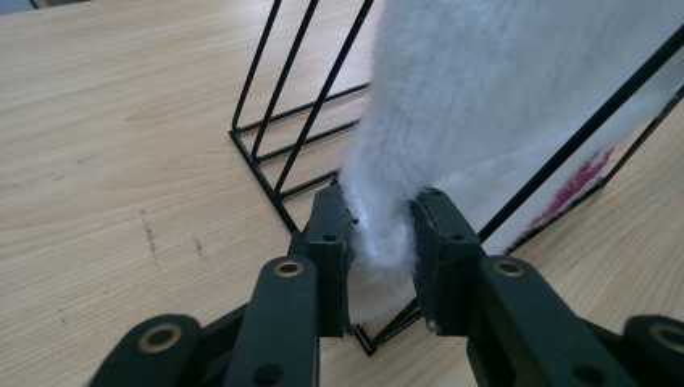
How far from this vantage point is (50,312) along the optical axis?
16.0cm

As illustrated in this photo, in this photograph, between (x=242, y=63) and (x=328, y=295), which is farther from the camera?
(x=242, y=63)

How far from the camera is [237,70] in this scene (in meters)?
0.277

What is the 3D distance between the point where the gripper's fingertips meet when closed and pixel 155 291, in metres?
0.122

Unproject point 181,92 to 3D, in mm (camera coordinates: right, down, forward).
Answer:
(-118, -74, 256)

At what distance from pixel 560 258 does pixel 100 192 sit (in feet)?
0.865

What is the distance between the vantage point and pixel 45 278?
169 mm

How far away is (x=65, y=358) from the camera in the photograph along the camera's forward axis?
0.150 meters

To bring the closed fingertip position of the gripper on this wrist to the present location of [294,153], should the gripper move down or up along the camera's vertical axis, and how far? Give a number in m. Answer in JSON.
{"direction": "up", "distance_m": 0.029}

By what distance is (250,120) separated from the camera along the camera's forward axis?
243 millimetres

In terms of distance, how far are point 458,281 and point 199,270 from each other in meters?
0.144

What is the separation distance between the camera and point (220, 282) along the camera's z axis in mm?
174

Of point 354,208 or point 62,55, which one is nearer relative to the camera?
point 354,208

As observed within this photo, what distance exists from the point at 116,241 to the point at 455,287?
18.0 cm

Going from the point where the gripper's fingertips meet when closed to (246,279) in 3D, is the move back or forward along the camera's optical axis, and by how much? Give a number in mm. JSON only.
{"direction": "forward", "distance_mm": 63}

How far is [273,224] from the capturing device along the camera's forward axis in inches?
7.71

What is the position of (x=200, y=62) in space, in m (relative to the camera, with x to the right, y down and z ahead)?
(-0.114, -0.106, 0.280)

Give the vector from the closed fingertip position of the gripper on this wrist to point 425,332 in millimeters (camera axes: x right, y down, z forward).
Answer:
(30, 59, 54)

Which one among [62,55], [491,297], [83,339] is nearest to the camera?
[491,297]

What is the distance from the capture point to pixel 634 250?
0.201m

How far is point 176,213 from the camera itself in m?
0.195

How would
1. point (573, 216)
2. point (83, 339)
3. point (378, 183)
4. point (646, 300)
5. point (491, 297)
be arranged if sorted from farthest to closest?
point (573, 216), point (646, 300), point (83, 339), point (378, 183), point (491, 297)

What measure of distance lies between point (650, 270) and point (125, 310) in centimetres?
27.7

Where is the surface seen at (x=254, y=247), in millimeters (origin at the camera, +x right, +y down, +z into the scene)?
(-47, 29, 187)

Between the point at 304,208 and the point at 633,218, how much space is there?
0.665 feet

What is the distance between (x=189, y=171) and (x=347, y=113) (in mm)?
115

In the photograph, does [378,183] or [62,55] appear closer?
[378,183]
